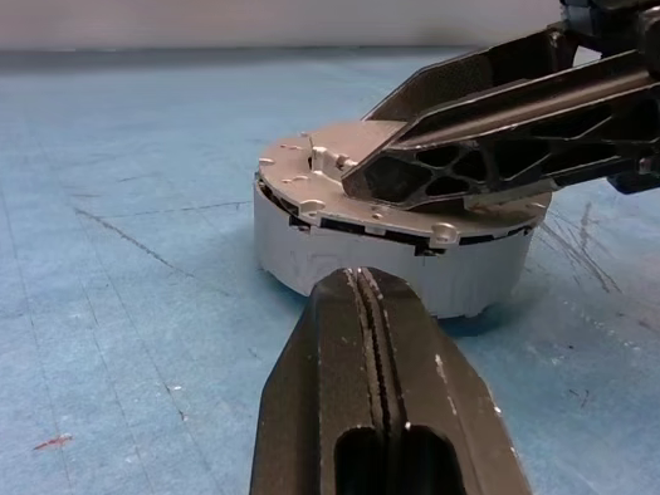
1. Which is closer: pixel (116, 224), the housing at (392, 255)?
the housing at (392, 255)
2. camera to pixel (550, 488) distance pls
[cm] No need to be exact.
11 cm
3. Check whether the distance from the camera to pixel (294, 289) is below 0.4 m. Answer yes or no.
yes
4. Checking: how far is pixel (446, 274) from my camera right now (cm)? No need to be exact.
14 cm
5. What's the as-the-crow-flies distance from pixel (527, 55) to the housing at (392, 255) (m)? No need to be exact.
0.08 m
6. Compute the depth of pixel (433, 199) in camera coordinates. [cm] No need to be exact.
14 cm
